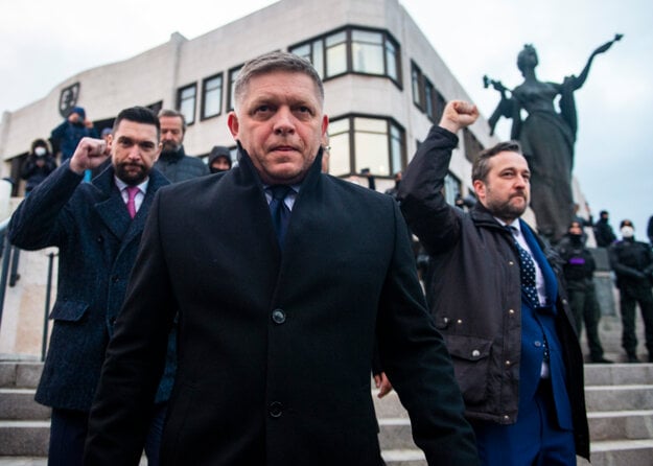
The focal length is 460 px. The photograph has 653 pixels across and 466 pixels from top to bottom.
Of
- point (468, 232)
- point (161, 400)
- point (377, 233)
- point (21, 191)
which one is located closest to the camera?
point (377, 233)

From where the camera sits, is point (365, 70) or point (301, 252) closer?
point (301, 252)

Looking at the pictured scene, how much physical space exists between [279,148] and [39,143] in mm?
9121

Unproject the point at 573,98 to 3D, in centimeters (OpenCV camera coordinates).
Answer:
(412, -225, 778)

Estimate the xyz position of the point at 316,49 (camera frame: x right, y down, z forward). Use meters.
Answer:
(-0.41, -7.28, 18.45)

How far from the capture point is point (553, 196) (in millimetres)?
7520

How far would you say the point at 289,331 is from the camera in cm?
131

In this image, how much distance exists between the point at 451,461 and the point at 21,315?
795 centimetres

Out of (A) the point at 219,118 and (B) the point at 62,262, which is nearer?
(B) the point at 62,262

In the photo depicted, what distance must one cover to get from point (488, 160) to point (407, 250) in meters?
1.63

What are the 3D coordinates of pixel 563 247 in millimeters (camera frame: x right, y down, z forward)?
(3437, 204, 6738)

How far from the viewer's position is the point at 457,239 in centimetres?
270

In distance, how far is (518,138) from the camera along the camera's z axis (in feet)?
25.9

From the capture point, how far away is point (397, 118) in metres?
17.6

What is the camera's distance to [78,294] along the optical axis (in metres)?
2.23

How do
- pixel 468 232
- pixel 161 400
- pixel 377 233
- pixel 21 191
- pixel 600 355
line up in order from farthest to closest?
pixel 21 191, pixel 600 355, pixel 468 232, pixel 161 400, pixel 377 233

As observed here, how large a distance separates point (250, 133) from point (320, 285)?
597 millimetres

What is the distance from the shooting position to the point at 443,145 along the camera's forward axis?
2.57m

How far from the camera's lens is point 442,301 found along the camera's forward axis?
2.57m

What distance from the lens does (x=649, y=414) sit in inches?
173

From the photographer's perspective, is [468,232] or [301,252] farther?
[468,232]

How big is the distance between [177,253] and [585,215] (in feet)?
133

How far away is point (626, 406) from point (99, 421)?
5093 millimetres
